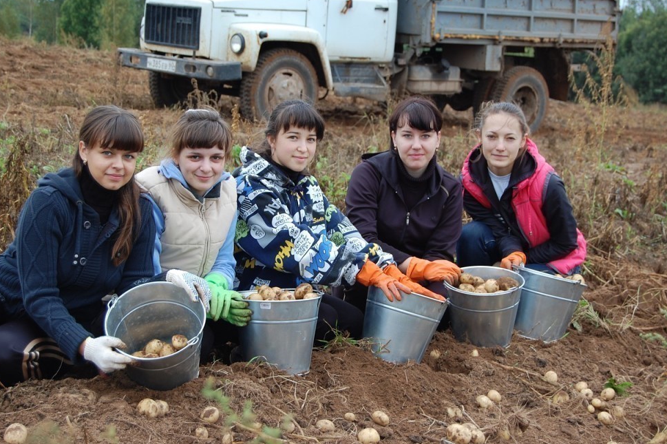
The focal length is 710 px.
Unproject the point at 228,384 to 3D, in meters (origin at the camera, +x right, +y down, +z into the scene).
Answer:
(-0.38, 0.59, 2.58)

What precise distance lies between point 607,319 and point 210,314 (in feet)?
8.48

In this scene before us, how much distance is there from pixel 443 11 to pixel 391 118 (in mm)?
6231

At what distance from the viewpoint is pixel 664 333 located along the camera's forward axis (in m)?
4.31

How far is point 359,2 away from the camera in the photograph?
9.02 metres

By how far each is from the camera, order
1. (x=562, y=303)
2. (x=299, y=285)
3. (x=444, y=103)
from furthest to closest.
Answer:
(x=444, y=103) → (x=562, y=303) → (x=299, y=285)

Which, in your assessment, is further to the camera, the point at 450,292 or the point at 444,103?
the point at 444,103

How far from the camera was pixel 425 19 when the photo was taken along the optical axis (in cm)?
935

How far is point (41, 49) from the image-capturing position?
1260 cm

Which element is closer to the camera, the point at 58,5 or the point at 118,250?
the point at 118,250

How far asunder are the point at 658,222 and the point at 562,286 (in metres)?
2.78

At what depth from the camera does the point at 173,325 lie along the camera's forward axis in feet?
9.23

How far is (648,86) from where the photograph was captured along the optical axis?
77.2 ft

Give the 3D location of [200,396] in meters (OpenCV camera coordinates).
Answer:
(-0.47, 0.62, 2.53)

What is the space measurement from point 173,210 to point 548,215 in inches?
82.1

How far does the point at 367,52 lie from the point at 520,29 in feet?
8.69

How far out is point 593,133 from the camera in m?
7.56

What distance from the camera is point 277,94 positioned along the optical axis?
8280 mm

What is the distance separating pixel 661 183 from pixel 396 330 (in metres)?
4.44

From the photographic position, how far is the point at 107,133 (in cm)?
257

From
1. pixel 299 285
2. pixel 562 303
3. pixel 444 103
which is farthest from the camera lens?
pixel 444 103

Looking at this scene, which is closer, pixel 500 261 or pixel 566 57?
pixel 500 261

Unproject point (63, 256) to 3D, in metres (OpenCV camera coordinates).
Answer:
(-1.00, 0.13, 2.62)
